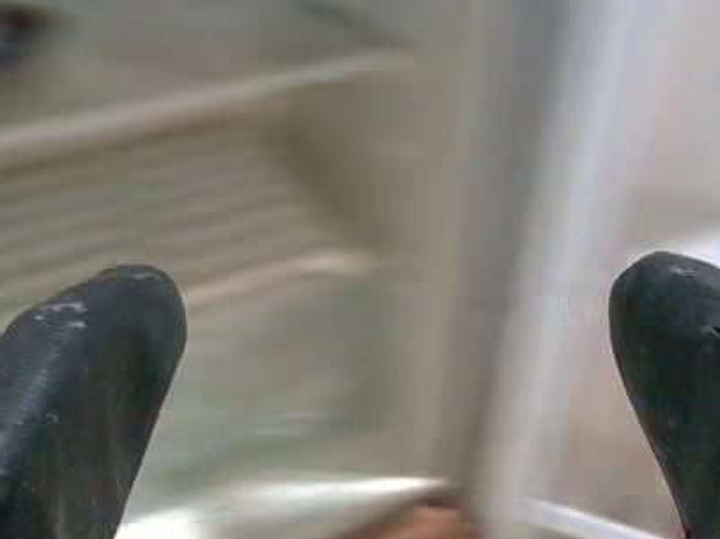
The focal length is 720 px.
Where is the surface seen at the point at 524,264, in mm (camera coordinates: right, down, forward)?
(113, -4, 494)

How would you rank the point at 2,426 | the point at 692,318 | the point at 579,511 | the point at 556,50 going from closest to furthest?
the point at 2,426
the point at 692,318
the point at 556,50
the point at 579,511

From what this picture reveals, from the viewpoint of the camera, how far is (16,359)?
0.222 feet

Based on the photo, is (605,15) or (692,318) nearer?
(692,318)

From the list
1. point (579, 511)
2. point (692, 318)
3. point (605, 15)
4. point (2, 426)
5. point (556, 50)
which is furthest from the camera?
point (579, 511)

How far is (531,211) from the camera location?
472 millimetres

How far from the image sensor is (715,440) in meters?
0.08

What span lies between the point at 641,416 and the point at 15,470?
76 millimetres

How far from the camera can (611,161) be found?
35.1 centimetres

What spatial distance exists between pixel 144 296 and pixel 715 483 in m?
0.07

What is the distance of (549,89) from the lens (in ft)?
1.39

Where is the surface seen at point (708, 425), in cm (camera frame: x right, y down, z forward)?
(3.8, 1.7, 7.8)

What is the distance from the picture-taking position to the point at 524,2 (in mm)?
412

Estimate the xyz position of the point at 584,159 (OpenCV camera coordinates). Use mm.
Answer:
(113, -55, 360)

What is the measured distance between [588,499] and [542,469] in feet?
0.18

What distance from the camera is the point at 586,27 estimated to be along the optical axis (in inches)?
14.31

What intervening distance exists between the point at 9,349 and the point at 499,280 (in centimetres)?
47.5

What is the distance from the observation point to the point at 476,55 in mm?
462

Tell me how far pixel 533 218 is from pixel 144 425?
0.41 meters

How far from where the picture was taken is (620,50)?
31.9cm

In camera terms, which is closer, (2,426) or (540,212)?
(2,426)

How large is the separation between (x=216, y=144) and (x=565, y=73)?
1.451ft

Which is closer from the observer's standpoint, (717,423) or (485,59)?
(717,423)
